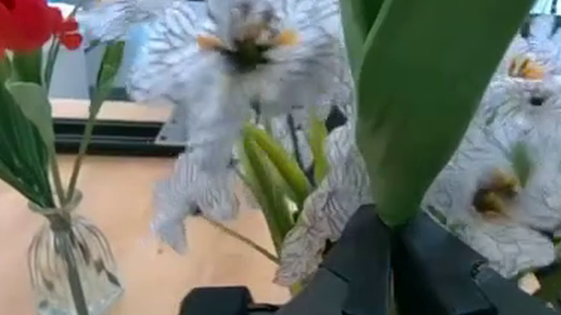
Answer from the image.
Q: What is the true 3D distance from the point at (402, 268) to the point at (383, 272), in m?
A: Roughly 0.015 m in a straight line.
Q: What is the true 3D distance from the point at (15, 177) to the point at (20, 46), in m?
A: Roughly 0.163 m in a straight line.
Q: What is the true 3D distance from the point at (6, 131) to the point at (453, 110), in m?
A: Roughly 0.344 m in a straight line.
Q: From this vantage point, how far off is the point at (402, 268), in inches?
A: Around 3.4 in.
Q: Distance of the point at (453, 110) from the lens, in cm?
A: Looks like 8.1 cm.
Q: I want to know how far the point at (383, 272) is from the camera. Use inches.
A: It's roughly 2.9 in from the lens.
